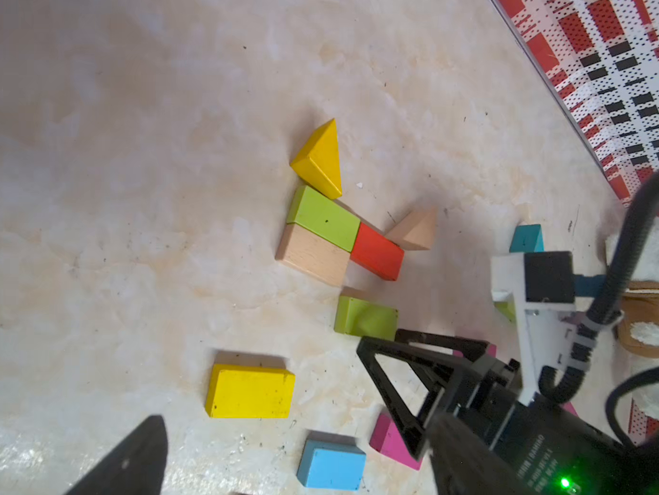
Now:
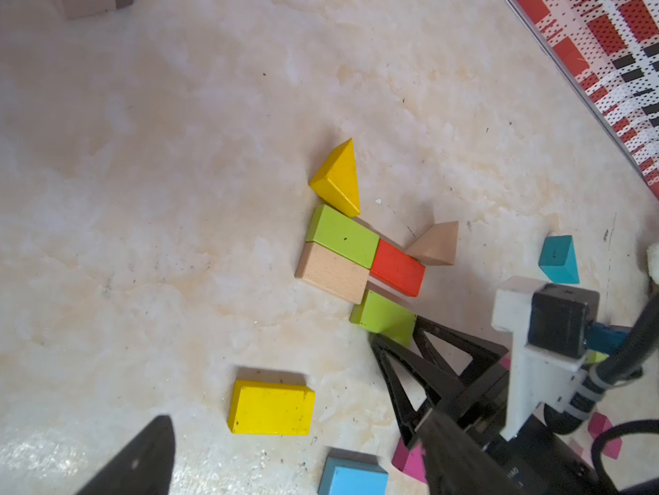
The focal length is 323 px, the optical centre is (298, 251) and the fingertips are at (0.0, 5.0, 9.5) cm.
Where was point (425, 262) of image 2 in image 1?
[404, 247]
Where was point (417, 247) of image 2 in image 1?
[396, 232]
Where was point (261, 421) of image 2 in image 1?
[240, 405]
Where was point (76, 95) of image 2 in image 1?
[37, 55]
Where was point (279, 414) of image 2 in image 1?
[258, 398]
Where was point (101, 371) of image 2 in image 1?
[69, 354]
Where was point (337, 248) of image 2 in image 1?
[318, 230]
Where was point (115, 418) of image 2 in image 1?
[84, 405]
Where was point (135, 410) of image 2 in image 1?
[106, 396]
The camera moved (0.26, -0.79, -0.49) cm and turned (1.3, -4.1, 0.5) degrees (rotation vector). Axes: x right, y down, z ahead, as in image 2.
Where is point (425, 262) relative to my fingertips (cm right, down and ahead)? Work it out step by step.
In image 1: (404, 247)
Lens distortion: small
Without the rotation = (404, 247) rotated by (-1.3, 4.1, -0.5) degrees = (430, 253)
Shift in y = 253 − 262 = -9 px, too small to triangulate
Depth ≈ 30.5 cm
Right of the camera = (x − centre x) × depth ÷ focal length = (425 − 298) × 30.5 ÷ 323 = 12.0 cm
Down from the camera = (y − centre y) × depth ÷ focal length = (262 − 251) × 30.5 ÷ 323 = 1.0 cm
Offset = (right, down, depth) − fingertips = (12.0, 1.0, 30.5) − (0.0, 5.0, 9.5) = (12.0, -4.0, 21.0) cm
Between the fingers? no
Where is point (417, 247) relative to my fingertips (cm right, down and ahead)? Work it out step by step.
In image 1: (396, 232)
Lens distortion: small
Without the rotation = (396, 232) rotated by (-1.3, 4.1, -0.5) degrees = (422, 238)
Shift in y = 238 − 247 = -9 px, too small to triangulate
Depth ≈ 30.2 cm
Right of the camera = (x − centre x) × depth ÷ focal length = (417 − 298) × 30.2 ÷ 323 = 11.1 cm
Down from the camera = (y − centre y) × depth ÷ focal length = (247 − 251) × 30.2 ÷ 323 = -0.4 cm
Offset = (right, down, depth) − fingertips = (11.1, -0.4, 30.2) − (0.0, 5.0, 9.5) = (11.1, -5.4, 20.7) cm
Between the fingers? no
